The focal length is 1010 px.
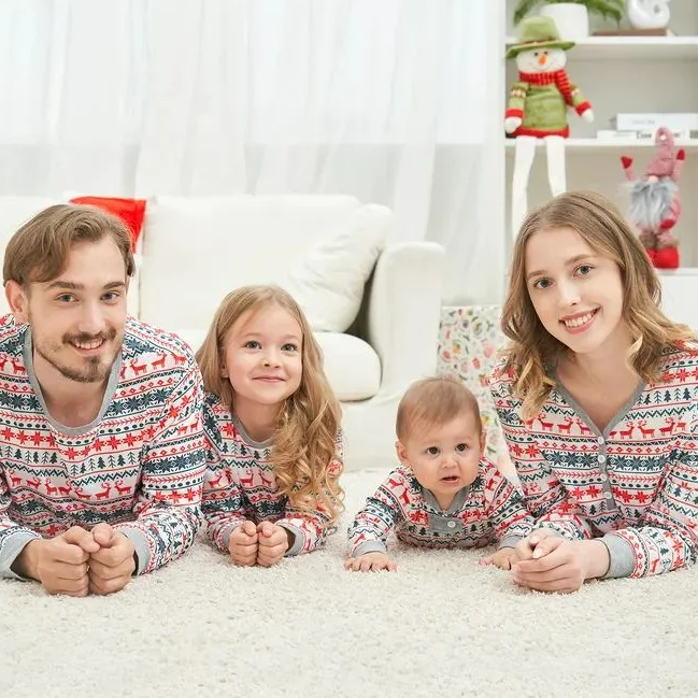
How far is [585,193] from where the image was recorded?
1586 mm

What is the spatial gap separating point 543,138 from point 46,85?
183cm

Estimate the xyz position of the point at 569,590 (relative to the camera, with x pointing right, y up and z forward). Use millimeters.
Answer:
(304, -334, 1395)

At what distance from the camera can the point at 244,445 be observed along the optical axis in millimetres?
1709

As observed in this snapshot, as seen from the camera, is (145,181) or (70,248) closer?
(70,248)

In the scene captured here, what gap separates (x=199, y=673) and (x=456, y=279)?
9.63 ft

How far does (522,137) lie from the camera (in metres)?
3.83

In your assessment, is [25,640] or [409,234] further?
[409,234]

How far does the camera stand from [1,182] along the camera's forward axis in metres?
3.66

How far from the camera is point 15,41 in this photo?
3658mm

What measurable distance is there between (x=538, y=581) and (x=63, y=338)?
0.74m

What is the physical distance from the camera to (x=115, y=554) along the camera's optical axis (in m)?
1.36

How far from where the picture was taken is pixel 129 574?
4.61ft

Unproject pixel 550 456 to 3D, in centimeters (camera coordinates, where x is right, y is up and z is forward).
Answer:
(32, -17, 162)

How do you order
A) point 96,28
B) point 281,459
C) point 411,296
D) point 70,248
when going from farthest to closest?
point 96,28, point 411,296, point 281,459, point 70,248

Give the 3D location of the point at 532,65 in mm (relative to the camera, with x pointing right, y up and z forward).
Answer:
(681, 1051, 3793)

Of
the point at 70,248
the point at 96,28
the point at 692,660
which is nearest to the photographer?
the point at 692,660

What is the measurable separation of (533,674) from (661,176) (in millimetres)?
2983

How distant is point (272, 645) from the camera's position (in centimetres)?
116

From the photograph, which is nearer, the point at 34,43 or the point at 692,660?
the point at 692,660

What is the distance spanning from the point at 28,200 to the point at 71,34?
783 millimetres

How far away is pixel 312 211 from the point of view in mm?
3172

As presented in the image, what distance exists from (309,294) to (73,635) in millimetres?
1727
